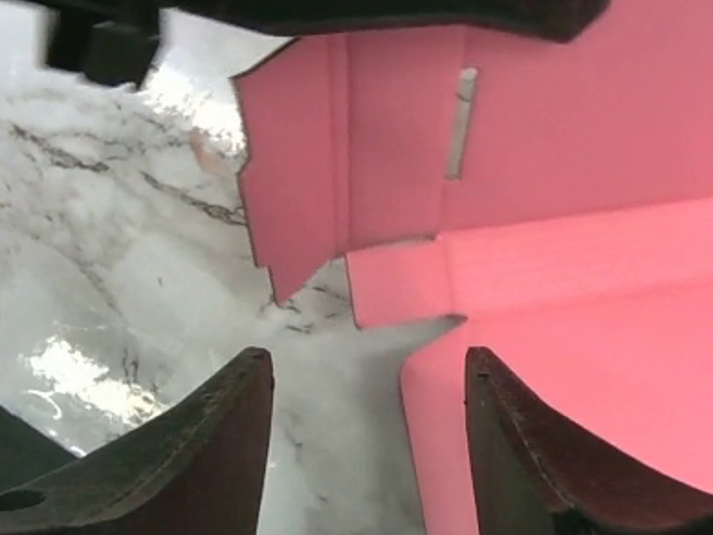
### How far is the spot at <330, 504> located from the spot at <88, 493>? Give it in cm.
12.8 cm.

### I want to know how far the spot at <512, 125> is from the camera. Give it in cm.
16.4 cm.

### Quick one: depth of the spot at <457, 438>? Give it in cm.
19.9 cm.

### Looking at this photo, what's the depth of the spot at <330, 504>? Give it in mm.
199 mm.

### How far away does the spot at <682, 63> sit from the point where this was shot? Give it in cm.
15.5 cm.

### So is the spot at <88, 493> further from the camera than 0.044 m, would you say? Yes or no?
Yes.

